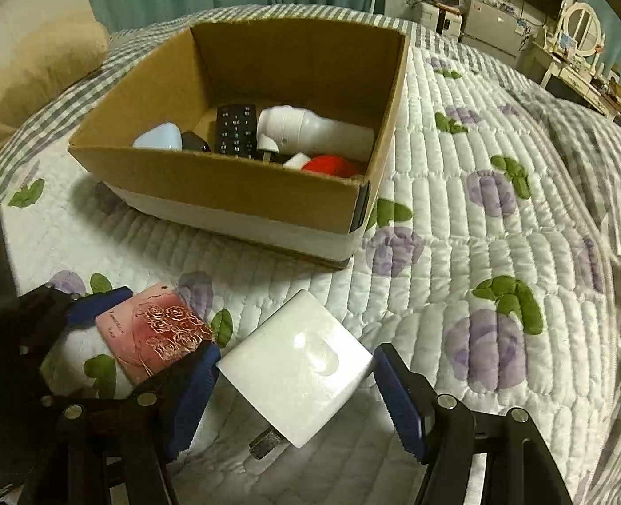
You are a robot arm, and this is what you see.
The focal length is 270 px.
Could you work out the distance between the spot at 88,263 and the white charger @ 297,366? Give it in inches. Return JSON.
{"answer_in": 8.4}
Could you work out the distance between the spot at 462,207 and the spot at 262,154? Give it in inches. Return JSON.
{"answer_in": 6.8}
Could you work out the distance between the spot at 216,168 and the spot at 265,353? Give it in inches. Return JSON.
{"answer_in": 3.4}
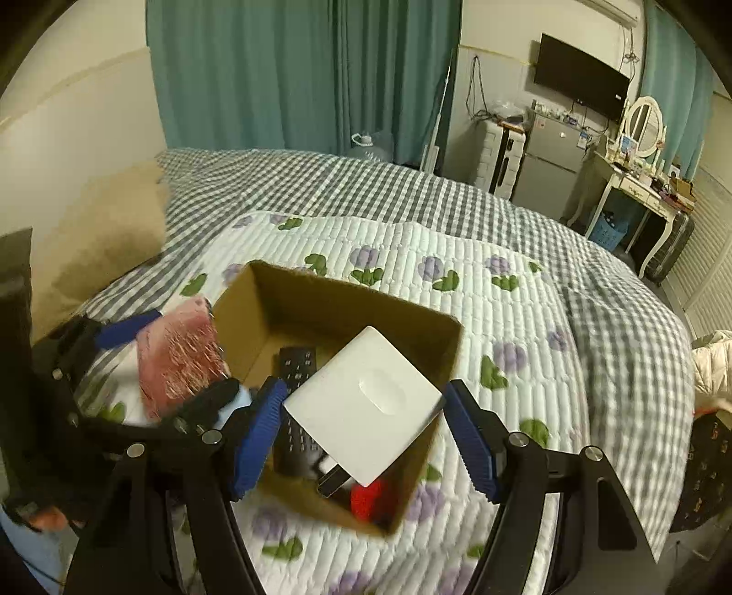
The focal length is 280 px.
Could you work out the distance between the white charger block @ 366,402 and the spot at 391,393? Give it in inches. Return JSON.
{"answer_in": 0.4}
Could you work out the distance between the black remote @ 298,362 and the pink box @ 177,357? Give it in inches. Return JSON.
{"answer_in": 6.8}
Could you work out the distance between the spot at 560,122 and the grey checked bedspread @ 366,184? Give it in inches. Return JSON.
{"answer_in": 64.3}
